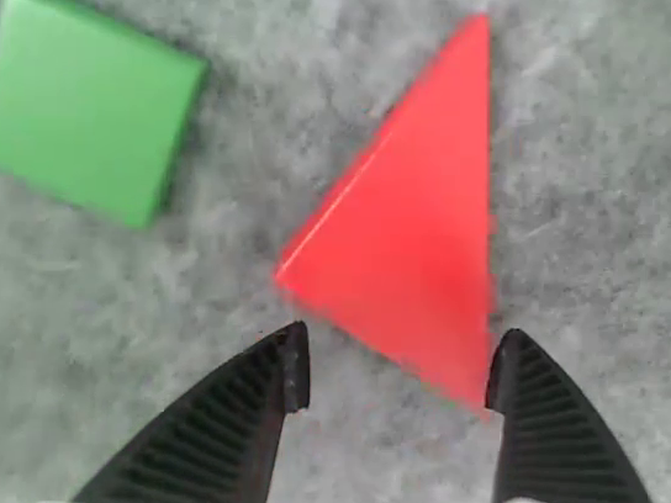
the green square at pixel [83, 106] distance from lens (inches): 4.3
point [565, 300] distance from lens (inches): 5.7
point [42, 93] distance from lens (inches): 4.3
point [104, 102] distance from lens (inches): 4.3
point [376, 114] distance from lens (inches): 4.9
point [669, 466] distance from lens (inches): 6.8
